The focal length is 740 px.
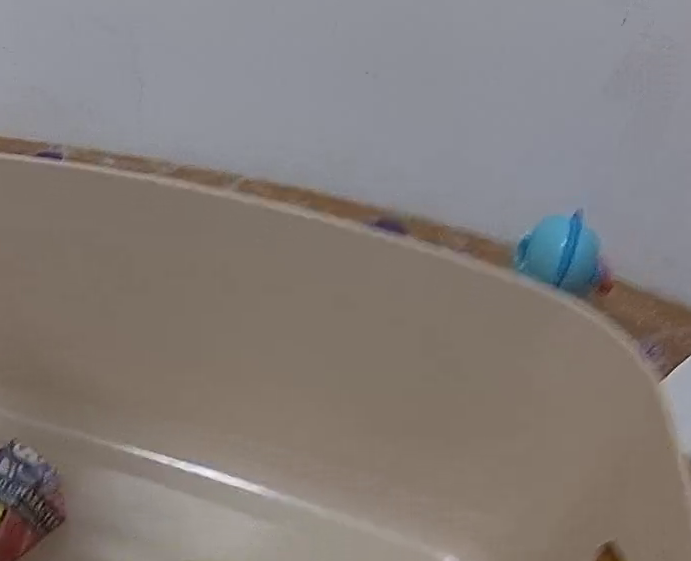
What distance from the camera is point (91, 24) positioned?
48.9cm

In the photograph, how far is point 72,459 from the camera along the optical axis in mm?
272

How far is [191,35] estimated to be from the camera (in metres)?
0.486

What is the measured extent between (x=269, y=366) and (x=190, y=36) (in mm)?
312

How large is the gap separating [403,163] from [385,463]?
286 mm

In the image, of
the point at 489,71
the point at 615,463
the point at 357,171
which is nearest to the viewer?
the point at 615,463

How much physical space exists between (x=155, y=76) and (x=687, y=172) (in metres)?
0.369

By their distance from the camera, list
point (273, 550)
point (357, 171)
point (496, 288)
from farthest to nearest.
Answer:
point (357, 171) → point (273, 550) → point (496, 288)

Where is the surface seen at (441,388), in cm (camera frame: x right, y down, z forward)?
(3.2, 3.5, 24.7)

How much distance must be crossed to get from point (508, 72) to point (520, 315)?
0.938ft

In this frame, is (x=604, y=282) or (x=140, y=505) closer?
(x=140, y=505)

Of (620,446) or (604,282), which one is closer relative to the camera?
(620,446)

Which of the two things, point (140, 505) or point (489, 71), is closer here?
point (140, 505)

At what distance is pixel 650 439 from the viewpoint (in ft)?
0.618

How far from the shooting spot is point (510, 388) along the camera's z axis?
0.785 ft

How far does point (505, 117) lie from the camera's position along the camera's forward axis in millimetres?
484

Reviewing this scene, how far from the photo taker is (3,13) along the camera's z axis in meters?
0.489

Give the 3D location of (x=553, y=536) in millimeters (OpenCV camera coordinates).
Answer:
(70, 79, 226)

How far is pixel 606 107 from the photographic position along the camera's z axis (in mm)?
467

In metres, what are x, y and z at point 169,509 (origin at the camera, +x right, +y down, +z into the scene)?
(-0.065, 0.085, 0.263)

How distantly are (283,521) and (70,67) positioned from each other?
1.270 feet

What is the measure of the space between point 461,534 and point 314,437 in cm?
6.6

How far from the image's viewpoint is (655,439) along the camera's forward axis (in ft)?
0.611
